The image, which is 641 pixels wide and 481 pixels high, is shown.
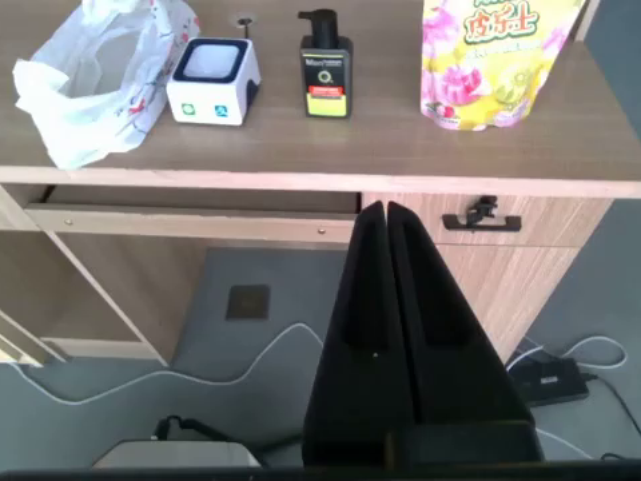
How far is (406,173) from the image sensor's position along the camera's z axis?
0.528 m

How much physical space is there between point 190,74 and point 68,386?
89.1cm

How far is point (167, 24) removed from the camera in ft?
2.039

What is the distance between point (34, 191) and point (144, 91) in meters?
0.248

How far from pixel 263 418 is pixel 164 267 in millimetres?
431

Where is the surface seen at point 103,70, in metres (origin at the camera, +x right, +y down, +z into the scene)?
(-0.329, -0.260, 0.677)

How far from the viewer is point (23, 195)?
0.654m

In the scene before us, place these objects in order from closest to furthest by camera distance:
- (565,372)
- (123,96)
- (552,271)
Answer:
(123,96) < (552,271) < (565,372)

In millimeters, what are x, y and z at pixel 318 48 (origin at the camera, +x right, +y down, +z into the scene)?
(-1, -230, 518)

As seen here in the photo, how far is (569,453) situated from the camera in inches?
39.86

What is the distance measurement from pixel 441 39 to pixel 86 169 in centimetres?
46.0

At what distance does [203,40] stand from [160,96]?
0.097 m

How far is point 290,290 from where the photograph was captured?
119.5 cm

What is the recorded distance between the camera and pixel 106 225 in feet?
2.192

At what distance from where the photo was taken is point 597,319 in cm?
120.1

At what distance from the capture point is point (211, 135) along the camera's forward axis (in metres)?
0.585

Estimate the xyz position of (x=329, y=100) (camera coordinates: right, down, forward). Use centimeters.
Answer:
(1.3, -18.4, 57.0)

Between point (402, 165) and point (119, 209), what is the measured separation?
41.1 cm

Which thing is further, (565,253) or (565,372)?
(565,372)

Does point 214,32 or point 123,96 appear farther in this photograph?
point 214,32

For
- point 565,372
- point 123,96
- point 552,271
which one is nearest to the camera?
point 123,96

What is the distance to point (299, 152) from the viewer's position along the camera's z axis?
0.558m

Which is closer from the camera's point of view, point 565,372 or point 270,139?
point 270,139
